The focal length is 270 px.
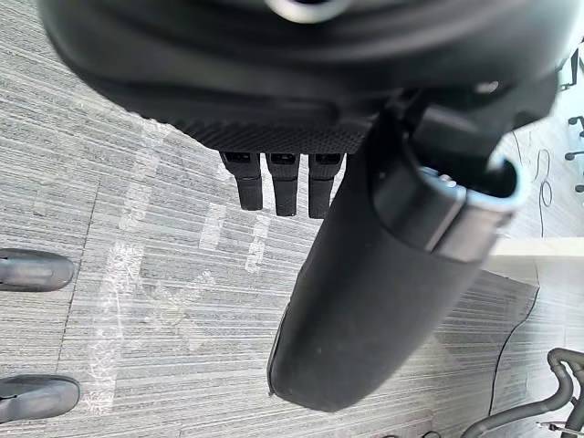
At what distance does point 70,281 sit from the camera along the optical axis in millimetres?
497

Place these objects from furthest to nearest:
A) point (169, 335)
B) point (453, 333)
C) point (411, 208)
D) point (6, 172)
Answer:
point (453, 333) > point (169, 335) > point (6, 172) > point (411, 208)

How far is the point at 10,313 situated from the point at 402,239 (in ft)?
2.20

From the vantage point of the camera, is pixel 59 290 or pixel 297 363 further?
pixel 59 290

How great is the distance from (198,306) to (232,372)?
0.19 metres

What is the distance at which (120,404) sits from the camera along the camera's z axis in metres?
0.52

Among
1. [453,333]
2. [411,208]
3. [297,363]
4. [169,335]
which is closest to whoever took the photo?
[411,208]

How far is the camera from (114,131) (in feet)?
1.77

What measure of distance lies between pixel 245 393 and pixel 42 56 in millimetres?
816

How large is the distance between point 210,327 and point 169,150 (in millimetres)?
411

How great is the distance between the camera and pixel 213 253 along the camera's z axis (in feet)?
2.11

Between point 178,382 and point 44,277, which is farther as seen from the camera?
point 178,382

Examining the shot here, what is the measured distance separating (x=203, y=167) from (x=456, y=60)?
0.66m

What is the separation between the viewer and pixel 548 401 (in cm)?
94.1

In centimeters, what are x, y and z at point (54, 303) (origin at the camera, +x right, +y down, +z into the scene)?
(-45.2, 12.8, 48.3)

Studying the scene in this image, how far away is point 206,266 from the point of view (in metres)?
0.63

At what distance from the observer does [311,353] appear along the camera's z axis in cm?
6.2

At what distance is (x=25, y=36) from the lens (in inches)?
18.12

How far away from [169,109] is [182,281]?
61.9cm

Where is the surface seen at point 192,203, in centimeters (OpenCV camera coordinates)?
(-25.8, -6.7, 61.9)

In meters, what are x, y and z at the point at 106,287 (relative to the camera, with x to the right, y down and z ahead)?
(-0.387, 0.108, 0.527)

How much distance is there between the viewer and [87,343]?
503 mm

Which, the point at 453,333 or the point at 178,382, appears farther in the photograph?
the point at 453,333
